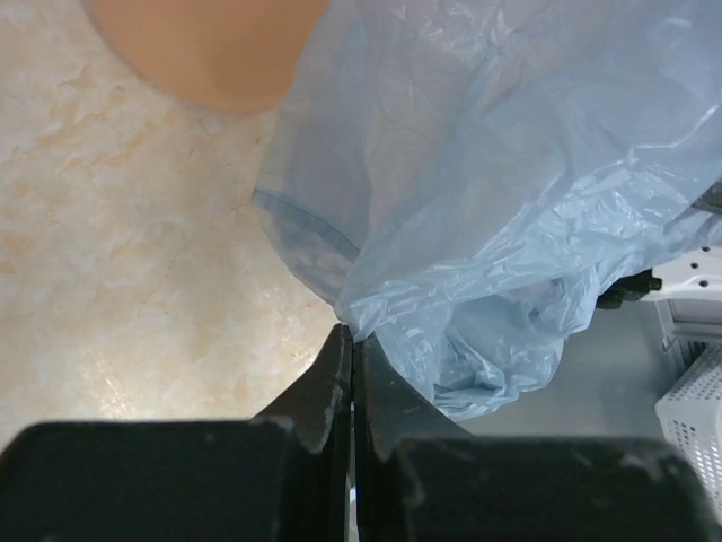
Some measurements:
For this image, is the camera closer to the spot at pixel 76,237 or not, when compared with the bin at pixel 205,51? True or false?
true
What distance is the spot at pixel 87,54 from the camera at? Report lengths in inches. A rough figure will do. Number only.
14
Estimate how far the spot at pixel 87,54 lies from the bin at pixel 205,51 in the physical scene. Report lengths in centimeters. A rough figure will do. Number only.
9
